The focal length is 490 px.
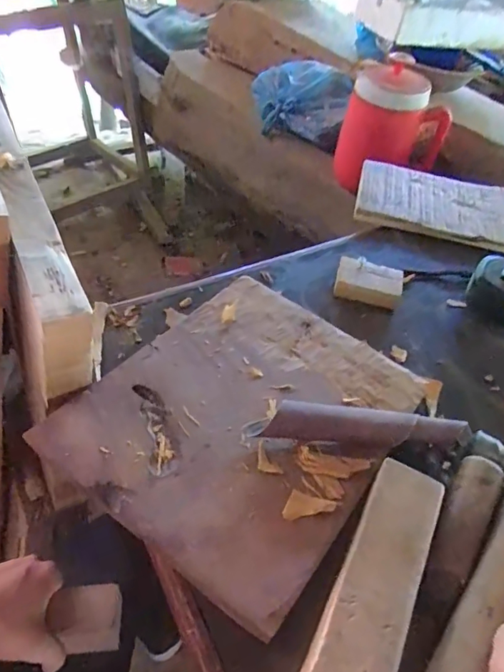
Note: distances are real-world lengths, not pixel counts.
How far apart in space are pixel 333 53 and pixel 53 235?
1.089 m

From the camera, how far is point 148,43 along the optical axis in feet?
4.880

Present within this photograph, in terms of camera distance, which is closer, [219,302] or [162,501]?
[162,501]

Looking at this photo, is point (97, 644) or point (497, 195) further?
point (497, 195)

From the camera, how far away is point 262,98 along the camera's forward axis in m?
1.137

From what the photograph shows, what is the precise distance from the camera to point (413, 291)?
1.829 ft

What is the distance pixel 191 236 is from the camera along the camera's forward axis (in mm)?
1658

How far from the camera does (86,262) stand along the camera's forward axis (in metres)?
1.665

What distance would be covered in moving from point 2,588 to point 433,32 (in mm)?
1117

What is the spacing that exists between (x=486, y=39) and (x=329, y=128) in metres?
0.347

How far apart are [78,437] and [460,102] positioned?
936 mm

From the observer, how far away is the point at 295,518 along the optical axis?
0.357 meters

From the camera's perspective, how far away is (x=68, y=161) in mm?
2054

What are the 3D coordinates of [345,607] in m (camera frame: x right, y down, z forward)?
(0.059, 0.170, 0.308)

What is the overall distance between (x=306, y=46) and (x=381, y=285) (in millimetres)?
982

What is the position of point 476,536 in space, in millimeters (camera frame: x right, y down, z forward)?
(163, 145, 355)

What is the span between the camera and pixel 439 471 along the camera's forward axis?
1.377 feet

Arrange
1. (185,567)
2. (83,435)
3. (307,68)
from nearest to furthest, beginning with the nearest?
(185,567) → (83,435) → (307,68)

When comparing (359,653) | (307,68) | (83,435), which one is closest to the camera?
(359,653)

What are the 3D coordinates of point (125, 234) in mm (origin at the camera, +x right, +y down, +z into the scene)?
(-432, -347, 1674)

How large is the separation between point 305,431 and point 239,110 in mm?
1032

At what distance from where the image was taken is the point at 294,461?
0.380 metres
